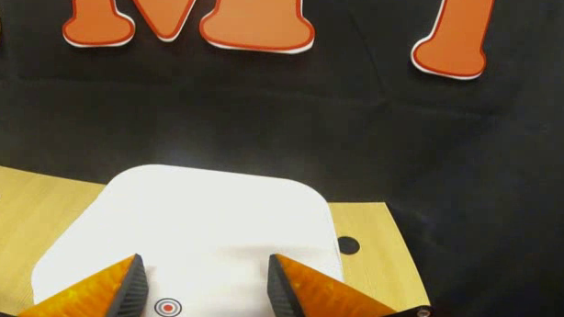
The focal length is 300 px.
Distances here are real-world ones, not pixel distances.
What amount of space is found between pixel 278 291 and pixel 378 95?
370 mm

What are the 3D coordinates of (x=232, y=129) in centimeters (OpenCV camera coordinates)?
(-7.4, -5.1, 44.4)

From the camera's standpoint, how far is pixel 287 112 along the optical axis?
0.43m

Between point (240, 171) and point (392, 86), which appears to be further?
point (240, 171)

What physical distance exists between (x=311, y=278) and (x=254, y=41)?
30.7 cm

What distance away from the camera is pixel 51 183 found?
51.8 centimetres

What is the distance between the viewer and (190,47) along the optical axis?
13.22 inches

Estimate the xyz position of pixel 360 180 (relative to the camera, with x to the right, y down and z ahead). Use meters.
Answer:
(0.157, 0.050, 0.568)

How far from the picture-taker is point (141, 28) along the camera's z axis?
305 mm

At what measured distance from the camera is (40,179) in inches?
20.40

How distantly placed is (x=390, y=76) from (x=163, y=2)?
0.33 metres

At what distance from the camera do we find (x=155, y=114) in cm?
41.2

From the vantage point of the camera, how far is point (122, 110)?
1.323 ft

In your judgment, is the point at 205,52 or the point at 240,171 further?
the point at 240,171

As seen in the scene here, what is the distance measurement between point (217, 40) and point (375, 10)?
208 mm

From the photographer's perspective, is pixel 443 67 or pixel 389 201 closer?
pixel 443 67

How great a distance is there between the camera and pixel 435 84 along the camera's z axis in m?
0.41

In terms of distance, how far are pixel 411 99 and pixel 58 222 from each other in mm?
674

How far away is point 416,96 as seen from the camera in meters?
0.42

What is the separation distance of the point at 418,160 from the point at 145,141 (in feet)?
1.65

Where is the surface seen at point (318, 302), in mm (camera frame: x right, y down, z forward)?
(18, 65, 105)
